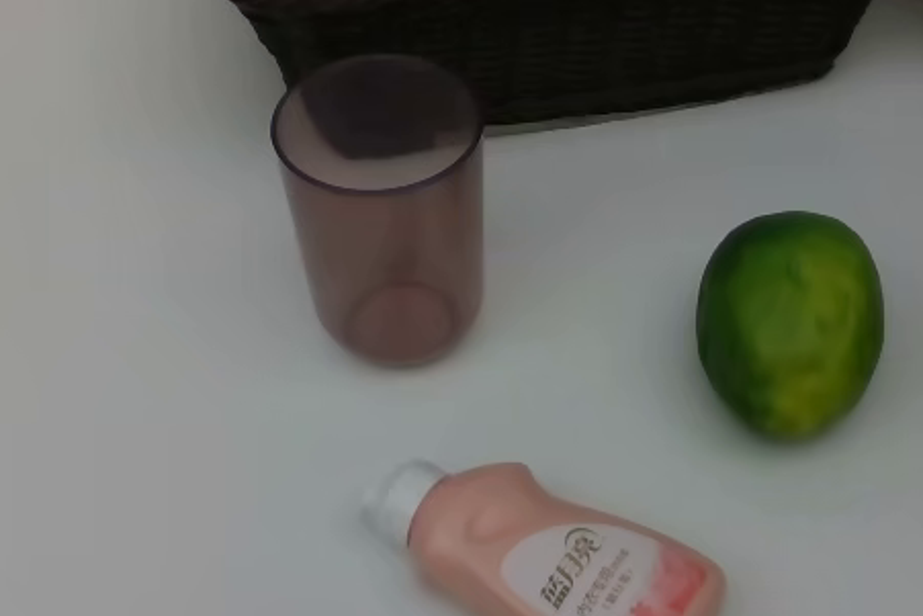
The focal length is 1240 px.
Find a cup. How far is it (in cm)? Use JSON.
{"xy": [383, 207], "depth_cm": 38.8}
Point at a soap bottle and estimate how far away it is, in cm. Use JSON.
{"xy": [561, 582], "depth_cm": 37.6}
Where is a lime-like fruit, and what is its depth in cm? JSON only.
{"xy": [790, 318], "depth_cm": 40.8}
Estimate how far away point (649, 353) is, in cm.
47.1
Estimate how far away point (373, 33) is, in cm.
47.3
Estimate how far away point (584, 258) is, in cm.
50.0
